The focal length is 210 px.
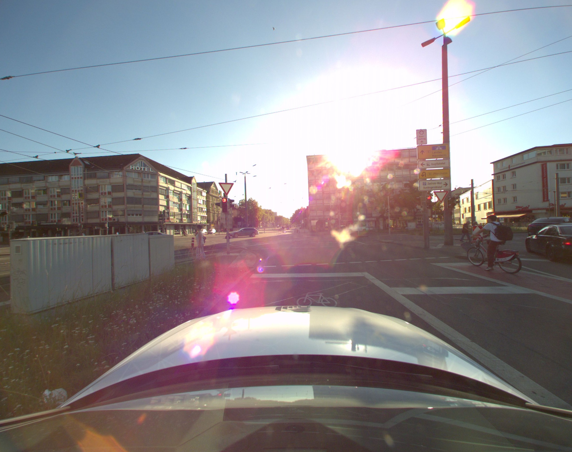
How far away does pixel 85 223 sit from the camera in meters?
50.6

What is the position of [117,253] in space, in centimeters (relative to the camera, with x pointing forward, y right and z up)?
(441, -354, -58)

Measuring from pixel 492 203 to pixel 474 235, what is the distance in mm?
66328

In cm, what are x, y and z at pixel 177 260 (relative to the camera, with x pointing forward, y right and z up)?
(612, -323, -102)

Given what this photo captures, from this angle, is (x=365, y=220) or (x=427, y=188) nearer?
(x=427, y=188)

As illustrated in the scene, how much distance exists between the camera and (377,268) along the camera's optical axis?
7.45 metres

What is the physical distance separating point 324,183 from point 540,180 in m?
43.4

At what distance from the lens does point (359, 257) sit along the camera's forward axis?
9.93 metres

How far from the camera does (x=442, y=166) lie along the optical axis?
12.8 m

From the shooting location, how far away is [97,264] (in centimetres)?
397

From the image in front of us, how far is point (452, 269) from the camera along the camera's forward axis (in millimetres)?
7003

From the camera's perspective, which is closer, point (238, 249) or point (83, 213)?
point (238, 249)

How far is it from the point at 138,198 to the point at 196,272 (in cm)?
5719

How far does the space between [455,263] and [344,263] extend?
399 cm

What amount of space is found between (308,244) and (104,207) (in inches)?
2189

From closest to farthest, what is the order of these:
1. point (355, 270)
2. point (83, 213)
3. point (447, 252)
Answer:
point (355, 270)
point (447, 252)
point (83, 213)

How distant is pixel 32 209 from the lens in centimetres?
5217

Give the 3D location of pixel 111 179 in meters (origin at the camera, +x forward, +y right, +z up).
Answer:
(49.74, -41.48, 10.38)

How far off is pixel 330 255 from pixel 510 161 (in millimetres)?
63537

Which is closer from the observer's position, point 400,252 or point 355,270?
point 355,270

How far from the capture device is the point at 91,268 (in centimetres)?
386

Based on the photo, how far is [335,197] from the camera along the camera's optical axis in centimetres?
5472

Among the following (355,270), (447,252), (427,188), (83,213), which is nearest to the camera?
(355,270)
